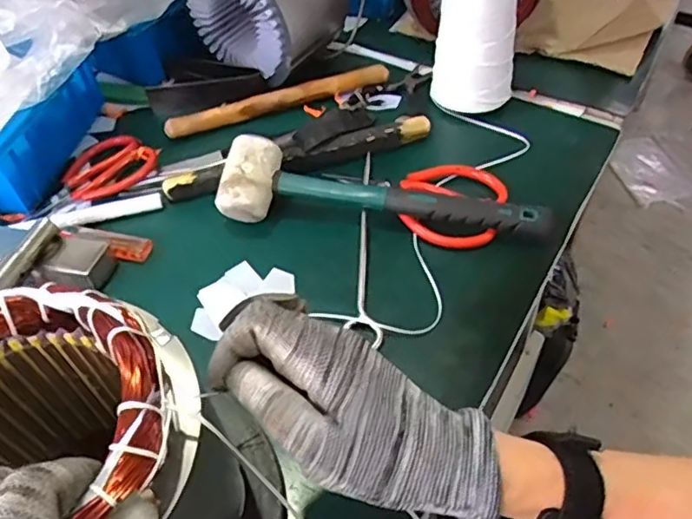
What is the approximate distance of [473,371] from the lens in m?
0.460

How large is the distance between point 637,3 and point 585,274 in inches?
31.29

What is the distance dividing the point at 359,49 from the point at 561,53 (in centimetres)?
23.4

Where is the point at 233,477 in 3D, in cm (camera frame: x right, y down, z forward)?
(-6.9, 13.4, 36.6)

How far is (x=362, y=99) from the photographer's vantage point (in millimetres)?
631

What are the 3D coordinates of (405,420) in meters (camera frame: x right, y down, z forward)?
(0.026, 0.071, 0.264)

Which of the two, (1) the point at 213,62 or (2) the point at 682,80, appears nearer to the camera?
(1) the point at 213,62

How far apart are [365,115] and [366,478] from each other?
17.37 inches

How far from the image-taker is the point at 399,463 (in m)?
0.258

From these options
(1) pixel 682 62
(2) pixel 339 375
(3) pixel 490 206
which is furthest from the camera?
(1) pixel 682 62

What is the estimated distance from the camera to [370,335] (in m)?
0.458

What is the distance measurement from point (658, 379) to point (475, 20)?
0.952 m

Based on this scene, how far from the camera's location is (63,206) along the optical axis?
0.566 metres

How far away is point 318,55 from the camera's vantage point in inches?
28.03

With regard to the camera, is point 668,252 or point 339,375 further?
point 668,252

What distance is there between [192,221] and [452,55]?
30.3 cm

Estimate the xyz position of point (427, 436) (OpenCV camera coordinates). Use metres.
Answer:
(0.036, 0.079, 0.266)

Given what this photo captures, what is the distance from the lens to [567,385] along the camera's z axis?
1.208 m

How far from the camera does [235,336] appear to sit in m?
0.270

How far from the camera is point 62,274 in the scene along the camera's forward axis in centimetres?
49.0

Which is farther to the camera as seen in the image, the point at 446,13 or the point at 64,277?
the point at 446,13

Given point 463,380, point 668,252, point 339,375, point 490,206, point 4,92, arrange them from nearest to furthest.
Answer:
point 339,375 < point 463,380 < point 490,206 < point 4,92 < point 668,252

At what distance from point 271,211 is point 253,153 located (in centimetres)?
5.4
